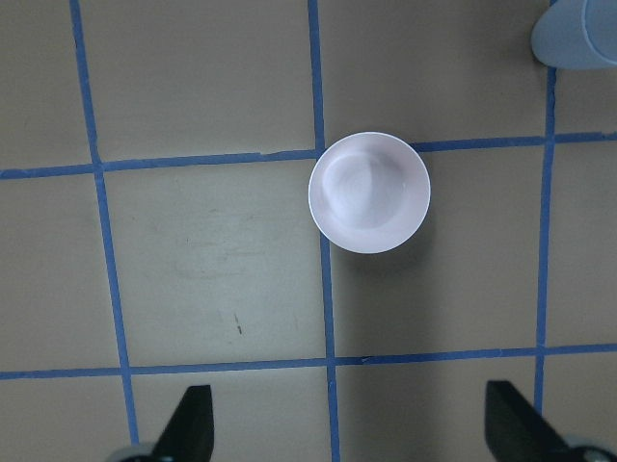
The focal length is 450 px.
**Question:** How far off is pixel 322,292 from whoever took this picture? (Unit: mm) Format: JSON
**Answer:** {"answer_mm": 500}

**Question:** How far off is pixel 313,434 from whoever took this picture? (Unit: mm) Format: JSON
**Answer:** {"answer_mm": 534}

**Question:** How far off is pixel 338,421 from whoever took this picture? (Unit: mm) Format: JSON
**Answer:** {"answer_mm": 530}

